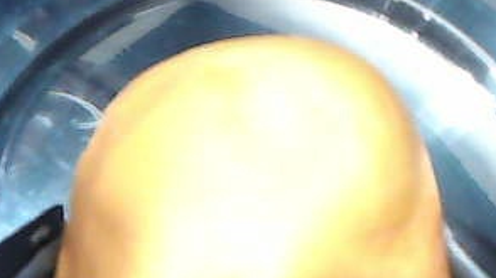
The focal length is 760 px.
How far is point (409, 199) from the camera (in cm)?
9.6
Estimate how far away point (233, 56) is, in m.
0.102
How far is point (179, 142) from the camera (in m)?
0.092
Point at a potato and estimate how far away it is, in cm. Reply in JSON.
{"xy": [248, 248], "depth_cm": 8.5}
